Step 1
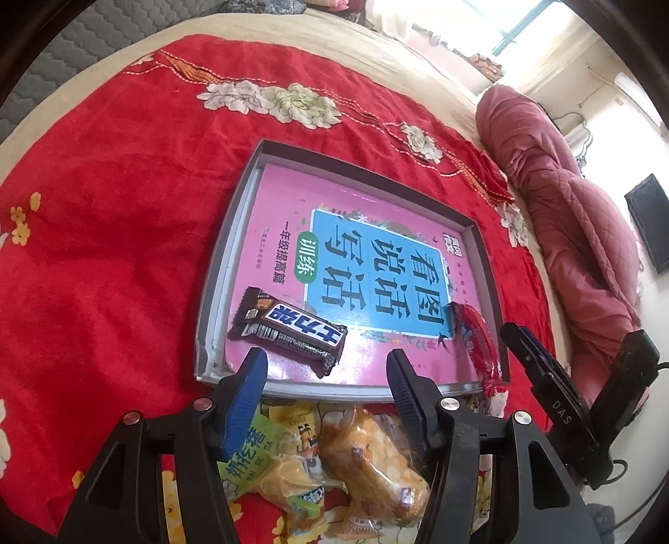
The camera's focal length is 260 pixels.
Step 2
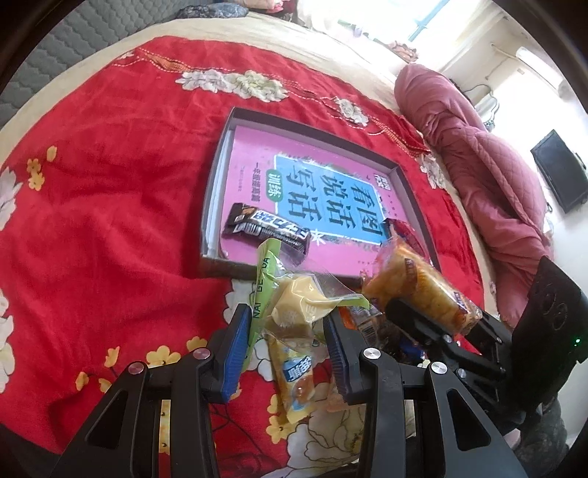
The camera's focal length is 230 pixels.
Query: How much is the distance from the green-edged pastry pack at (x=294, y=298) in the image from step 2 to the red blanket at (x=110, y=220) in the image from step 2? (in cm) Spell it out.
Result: Eighteen centimetres
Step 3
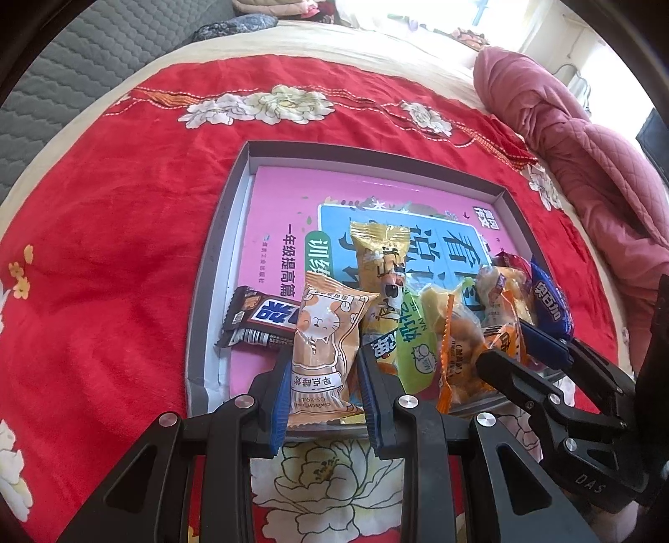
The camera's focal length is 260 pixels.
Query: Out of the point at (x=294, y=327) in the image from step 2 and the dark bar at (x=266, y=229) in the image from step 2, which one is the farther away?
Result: The dark bar at (x=266, y=229) in the image from step 2
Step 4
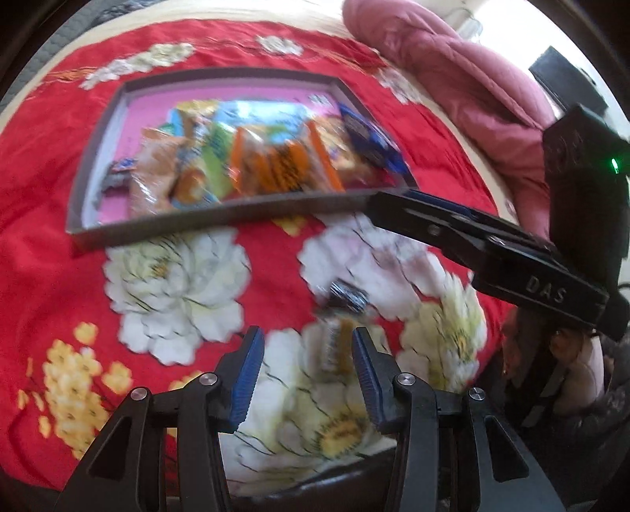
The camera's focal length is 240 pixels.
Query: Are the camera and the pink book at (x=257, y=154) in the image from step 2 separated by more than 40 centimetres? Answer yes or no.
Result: No
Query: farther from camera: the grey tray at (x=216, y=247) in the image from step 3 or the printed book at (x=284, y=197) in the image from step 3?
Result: The printed book
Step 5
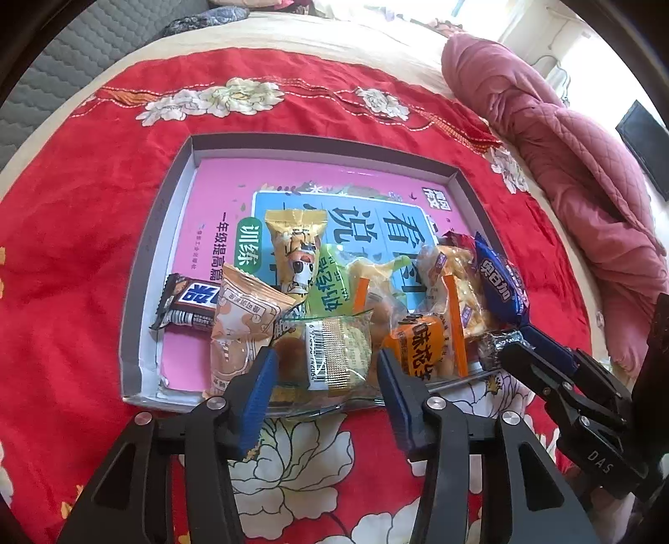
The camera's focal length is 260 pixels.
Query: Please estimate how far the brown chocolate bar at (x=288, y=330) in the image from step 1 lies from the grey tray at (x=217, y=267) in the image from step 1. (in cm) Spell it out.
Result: Seven centimetres
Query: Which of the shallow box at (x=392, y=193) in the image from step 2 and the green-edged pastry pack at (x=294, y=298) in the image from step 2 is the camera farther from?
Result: The shallow box
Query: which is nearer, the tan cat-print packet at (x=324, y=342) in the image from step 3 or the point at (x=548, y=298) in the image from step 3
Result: The tan cat-print packet at (x=324, y=342) in the image from step 3
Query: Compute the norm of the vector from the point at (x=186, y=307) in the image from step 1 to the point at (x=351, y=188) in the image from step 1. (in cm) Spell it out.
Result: Twenty-one centimetres
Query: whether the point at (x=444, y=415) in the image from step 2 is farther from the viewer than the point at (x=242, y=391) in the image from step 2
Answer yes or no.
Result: No
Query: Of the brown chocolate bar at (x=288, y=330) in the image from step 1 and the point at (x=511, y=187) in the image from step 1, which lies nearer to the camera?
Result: The brown chocolate bar at (x=288, y=330) in the image from step 1
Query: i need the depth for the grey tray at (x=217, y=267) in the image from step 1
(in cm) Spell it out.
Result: Seventeen centimetres
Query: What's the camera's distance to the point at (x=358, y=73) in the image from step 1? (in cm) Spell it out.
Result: Forty-three centimetres
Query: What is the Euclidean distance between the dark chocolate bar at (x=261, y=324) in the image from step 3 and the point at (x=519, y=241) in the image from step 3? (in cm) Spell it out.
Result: Twenty-eight centimetres
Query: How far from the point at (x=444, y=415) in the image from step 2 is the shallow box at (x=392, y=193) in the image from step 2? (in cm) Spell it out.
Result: Thirty-seven centimetres
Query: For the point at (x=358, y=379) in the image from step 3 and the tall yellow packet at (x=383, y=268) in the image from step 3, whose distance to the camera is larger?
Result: The tall yellow packet at (x=383, y=268) in the image from step 3
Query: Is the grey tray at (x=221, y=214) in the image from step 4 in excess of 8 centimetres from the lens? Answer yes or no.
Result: Yes
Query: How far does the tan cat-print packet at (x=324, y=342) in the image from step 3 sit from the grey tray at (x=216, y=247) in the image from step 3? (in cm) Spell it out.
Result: Ten centimetres
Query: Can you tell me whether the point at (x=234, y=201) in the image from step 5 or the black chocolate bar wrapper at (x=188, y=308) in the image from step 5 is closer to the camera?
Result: The black chocolate bar wrapper at (x=188, y=308) in the image from step 5
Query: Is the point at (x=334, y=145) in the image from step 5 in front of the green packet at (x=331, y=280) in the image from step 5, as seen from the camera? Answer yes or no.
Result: No
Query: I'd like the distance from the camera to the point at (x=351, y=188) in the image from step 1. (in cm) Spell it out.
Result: Twenty-eight centimetres
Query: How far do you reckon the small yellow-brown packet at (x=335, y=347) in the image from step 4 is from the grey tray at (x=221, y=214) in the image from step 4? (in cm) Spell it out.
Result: Eleven centimetres
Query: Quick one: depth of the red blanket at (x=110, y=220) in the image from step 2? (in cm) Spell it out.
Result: Fifteen centimetres
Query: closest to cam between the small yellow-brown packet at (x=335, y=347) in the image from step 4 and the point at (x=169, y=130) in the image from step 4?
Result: The small yellow-brown packet at (x=335, y=347) in the image from step 4
